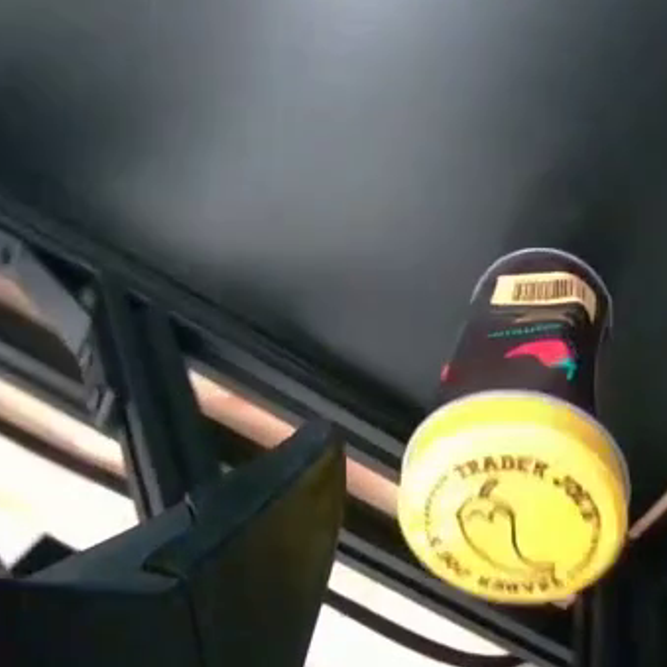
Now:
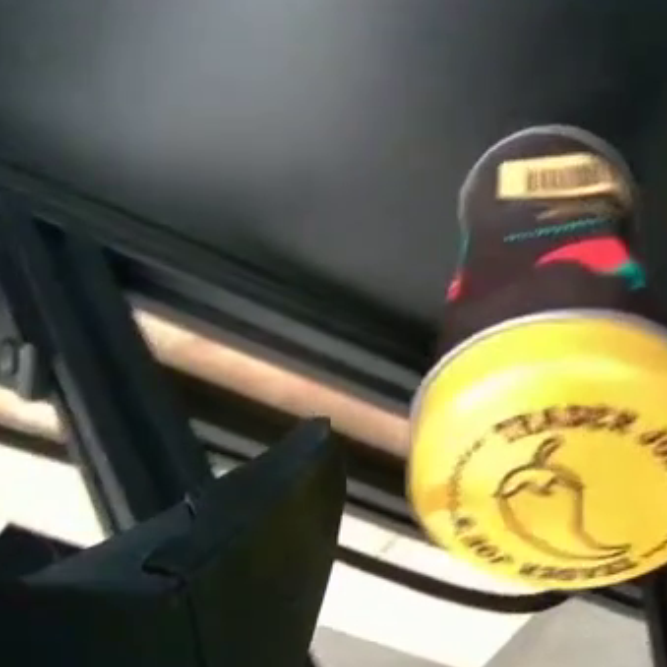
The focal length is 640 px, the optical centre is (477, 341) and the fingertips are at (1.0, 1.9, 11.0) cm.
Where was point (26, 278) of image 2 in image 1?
[113, 338]
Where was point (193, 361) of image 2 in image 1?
[228, 415]
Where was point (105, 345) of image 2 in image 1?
[165, 396]
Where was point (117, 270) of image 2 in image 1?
[179, 337]
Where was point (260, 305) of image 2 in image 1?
[287, 376]
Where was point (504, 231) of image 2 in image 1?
[490, 329]
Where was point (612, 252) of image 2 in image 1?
[559, 351]
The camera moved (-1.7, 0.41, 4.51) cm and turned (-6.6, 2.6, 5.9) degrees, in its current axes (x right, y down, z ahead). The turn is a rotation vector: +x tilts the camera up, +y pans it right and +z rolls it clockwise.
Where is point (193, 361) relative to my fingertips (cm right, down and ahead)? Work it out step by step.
Match in image 1: (228, 415)
Lens distortion: small
Corrected for the turn = (228, 415) rotated by (6.6, -2.6, -5.9) degrees = (202, 369)
Disparity in x = 202 - 193 = 9 px, too small to triangulate
Estimated depth ~ 20.2 cm
Right of the camera = (x - centre x) * depth / focal length = (193 - 477) * 20.2 / 640 = -9.0 cm
Down from the camera = (y - centre y) * depth / focal length = (361 - 341) * 20.2 / 640 = 0.6 cm
From the fingertips = (right, down, depth) - fingertips = (-9.0, 0.6, 20.2) - (1.0, 1.9, 11.0) = (-10.0, -1.3, 9.2) cm
Between the fingers? no
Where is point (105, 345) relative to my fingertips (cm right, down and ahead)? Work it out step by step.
Match in image 1: (165, 396)
Lens distortion: small
Corrected for the turn = (165, 396) rotated by (6.6, -2.6, -5.9) degrees = (134, 356)
Disparity in x = 134 - 105 = 29 px
Pixels from centre = 134 - 477 = -343 px
Depth = (focal length * move right - pixels from centre * move ahead) / disparity = (640 * (-1.7) - (-343) * 4.51) / 29 = (-1088 - (-1546.93)) / 29 = 458.93 / 29 = 15.8 cm
Right of the camera ~ -9.3 cm
Down from the camera ~ 0.1 cm
From the fingertips = (right, down, depth) - fingertips = (-9.3, 0.1, 15.8) - (1.0, 1.9, 11.0) = (-10.3, -1.8, 4.8) cm
Between the fingers? no
